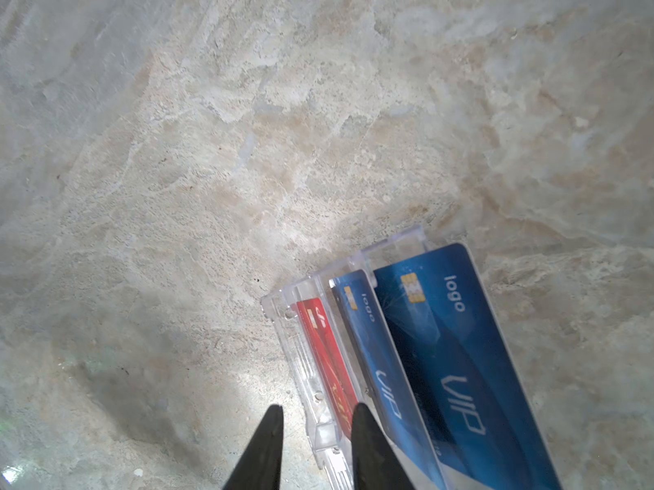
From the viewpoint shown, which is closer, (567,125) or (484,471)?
(484,471)

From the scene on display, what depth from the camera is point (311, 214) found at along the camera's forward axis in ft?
0.683

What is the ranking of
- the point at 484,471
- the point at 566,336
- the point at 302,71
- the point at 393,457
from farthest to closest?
the point at 302,71
the point at 566,336
the point at 484,471
the point at 393,457

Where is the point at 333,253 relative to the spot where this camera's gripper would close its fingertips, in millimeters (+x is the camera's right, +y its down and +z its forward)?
(10, -50, 114)

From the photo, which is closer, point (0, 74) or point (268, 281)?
point (268, 281)

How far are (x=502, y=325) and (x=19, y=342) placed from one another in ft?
1.390

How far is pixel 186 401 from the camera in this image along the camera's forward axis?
0.714 ft

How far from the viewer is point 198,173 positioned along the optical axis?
0.224 metres

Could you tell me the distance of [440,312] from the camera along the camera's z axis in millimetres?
99

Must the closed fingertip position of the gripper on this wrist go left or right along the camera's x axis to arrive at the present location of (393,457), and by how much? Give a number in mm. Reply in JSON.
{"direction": "right", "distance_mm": 22}

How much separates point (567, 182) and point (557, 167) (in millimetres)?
11

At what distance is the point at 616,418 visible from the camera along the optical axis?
0.571 ft

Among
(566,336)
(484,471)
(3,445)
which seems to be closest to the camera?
(484,471)

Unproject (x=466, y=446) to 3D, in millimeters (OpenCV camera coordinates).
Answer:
(53, 72, 103)

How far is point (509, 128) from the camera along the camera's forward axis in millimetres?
191

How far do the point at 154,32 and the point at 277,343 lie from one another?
0.263 metres

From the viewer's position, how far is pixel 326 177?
0.208 meters

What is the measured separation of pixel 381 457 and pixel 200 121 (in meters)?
0.245

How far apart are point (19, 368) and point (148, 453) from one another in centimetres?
15.9

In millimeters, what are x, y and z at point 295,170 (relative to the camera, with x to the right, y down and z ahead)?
(-25, -52, 212)

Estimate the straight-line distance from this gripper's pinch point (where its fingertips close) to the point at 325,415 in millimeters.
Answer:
127

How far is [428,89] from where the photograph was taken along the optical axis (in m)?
0.200

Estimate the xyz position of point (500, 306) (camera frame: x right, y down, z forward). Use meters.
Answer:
(0.114, 0.039, 0.187)

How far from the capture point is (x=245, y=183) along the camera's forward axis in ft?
0.713

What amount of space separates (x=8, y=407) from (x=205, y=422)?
221mm

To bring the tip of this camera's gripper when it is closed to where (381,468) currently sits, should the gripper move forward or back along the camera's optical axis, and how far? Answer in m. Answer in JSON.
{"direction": "back", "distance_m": 0.029}

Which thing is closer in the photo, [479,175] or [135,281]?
[479,175]
